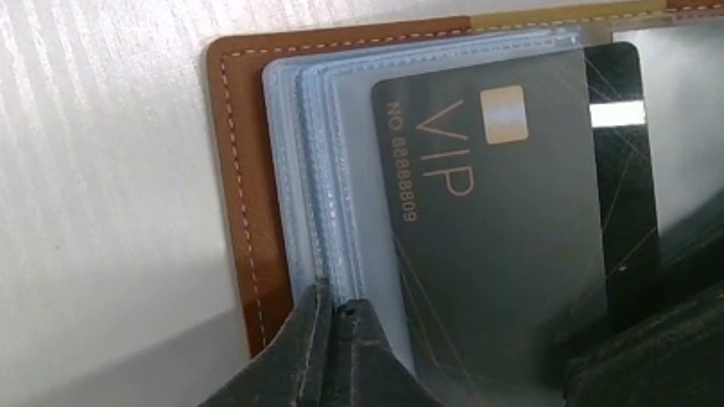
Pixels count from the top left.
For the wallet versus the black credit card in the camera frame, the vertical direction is up.
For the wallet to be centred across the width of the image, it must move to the left.
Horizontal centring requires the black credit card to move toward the left.
